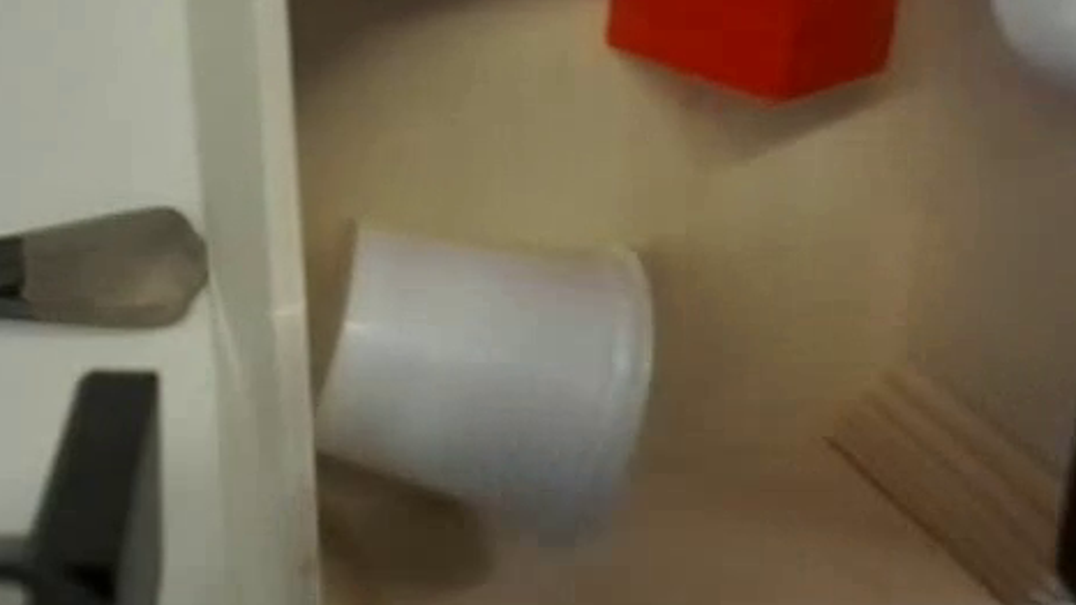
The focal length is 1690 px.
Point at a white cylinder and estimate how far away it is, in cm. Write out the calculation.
Pixel: (490, 363)
Endpoints: (337, 339), (644, 408)
Size in the image = √((644 − 337)² + (408 − 339)²) = 315 px
Physical size ≈ 4.4 cm
Depth = focal length × physical size / size in the image = 1690 × 4.4 / 315 = 23.6 cm
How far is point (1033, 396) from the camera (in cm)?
27.7
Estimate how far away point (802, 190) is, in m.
0.297
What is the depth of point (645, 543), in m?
0.283
